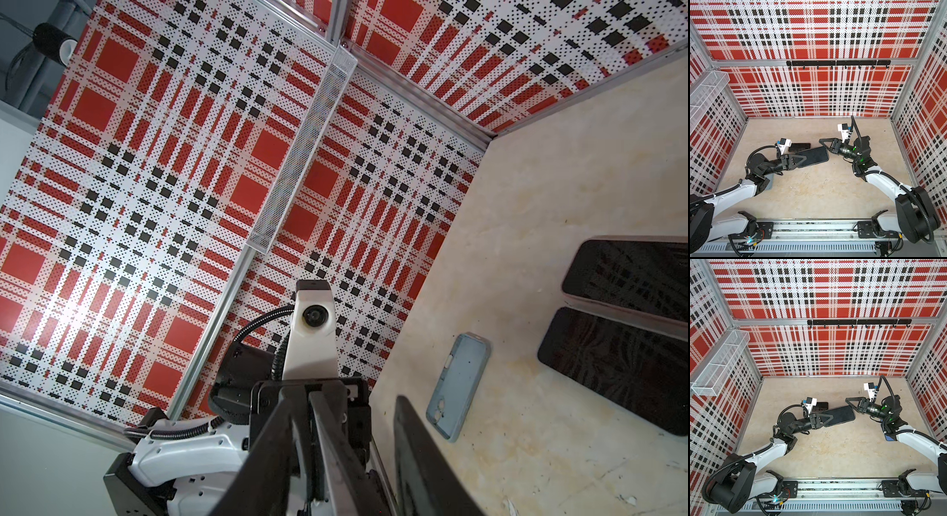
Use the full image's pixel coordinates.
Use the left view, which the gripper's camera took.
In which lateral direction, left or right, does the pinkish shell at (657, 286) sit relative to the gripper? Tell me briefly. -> The pinkish shell at (657, 286) lies to the gripper's right.
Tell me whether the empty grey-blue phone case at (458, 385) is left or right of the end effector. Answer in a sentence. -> With the gripper as reference, the empty grey-blue phone case at (458, 385) sits to the right.
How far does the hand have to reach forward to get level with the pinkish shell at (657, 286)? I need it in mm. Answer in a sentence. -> The axial distance from the jaws to the pinkish shell at (657, 286) is 169 mm.
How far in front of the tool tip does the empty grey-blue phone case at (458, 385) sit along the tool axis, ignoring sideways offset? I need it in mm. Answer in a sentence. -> The forward offset of the empty grey-blue phone case at (458, 385) from the gripper's fingertips along the tool axis is 257 mm.
